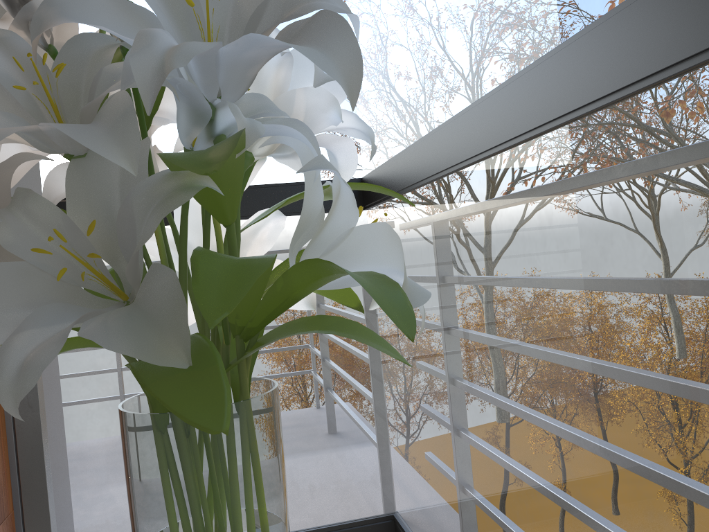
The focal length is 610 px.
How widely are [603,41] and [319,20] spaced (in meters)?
0.38

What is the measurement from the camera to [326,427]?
708 centimetres

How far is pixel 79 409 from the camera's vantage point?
353 cm

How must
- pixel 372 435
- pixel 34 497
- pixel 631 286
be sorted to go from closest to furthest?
1. pixel 34 497
2. pixel 631 286
3. pixel 372 435

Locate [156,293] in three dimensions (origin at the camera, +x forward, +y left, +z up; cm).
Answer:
(40, 13, -2)

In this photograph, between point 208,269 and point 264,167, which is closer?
point 208,269

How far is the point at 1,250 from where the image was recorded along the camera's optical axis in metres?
0.47

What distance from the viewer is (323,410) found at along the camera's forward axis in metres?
7.64

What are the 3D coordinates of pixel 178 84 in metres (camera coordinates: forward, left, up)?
(0.44, 0.12, 0.12)

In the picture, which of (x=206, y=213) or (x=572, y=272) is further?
(x=572, y=272)

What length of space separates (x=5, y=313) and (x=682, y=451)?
5305cm

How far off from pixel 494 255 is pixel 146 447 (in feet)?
8.10

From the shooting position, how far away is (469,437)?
15.8 feet

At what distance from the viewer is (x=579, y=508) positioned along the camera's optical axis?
4019mm

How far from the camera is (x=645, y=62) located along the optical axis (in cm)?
60

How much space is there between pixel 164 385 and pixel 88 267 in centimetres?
11

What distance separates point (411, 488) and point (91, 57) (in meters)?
5.26

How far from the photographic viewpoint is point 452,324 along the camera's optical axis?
5225 mm

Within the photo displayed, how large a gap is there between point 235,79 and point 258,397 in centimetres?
26

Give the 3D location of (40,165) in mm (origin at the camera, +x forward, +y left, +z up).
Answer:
(3656, 1870, 563)

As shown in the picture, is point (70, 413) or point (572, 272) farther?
point (70, 413)

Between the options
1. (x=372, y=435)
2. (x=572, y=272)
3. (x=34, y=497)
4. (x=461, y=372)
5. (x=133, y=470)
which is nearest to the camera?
(x=133, y=470)

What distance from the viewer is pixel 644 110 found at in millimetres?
2476
